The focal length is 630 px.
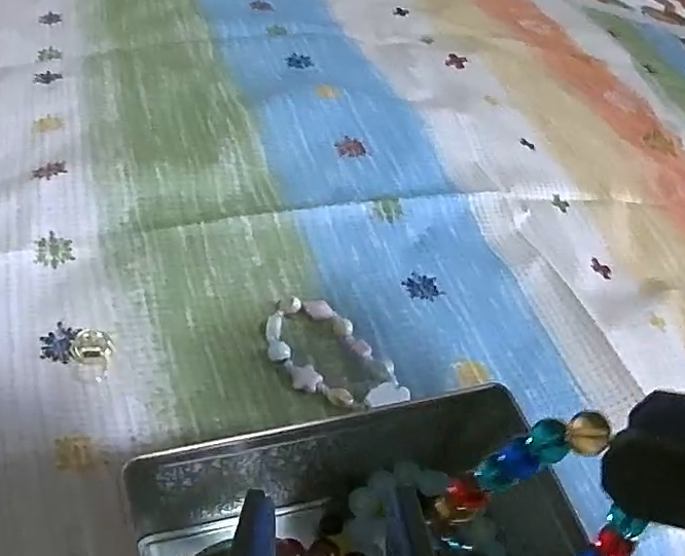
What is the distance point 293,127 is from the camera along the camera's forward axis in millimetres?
413

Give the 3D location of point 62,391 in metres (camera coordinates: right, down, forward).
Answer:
(-0.123, 0.047, 0.256)

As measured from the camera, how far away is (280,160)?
0.389 m

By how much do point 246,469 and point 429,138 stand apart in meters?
0.301

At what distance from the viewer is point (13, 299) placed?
0.281 metres

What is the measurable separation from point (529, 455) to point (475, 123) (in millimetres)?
379

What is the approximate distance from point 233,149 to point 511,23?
427 mm

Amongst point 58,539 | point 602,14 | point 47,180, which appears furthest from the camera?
point 602,14

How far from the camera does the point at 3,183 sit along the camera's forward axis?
0.327m

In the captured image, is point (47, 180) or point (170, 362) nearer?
point (170, 362)

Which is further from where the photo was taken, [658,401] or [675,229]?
[675,229]

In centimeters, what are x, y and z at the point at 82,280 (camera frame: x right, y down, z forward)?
(-13.0, -0.1, 29.9)

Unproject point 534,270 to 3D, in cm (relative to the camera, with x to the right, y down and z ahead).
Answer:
(11.7, -0.6, 37.5)

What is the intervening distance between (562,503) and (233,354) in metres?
0.163

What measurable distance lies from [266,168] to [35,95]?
0.581ft

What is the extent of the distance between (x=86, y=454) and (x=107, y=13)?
0.404 metres

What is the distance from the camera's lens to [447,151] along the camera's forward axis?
435 millimetres

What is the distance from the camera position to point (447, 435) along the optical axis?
236 millimetres

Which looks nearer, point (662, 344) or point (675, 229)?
point (662, 344)

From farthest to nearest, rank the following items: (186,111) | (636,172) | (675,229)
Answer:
(636,172)
(675,229)
(186,111)

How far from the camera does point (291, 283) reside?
32.8cm

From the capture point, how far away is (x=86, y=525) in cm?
21.9

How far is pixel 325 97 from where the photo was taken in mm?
445
